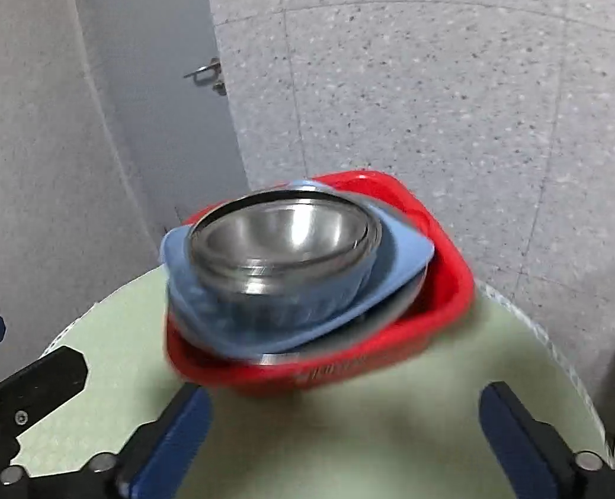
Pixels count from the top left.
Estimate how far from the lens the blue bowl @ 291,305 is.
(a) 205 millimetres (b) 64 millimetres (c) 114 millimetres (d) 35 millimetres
a
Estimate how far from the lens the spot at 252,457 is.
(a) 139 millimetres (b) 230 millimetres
b
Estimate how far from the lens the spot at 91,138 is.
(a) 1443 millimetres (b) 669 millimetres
a
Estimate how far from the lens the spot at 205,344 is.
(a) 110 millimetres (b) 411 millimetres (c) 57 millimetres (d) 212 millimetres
d
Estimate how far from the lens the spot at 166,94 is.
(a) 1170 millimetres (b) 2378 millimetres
a
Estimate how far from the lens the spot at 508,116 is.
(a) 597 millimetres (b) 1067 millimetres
a
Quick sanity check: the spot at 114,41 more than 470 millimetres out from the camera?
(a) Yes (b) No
a
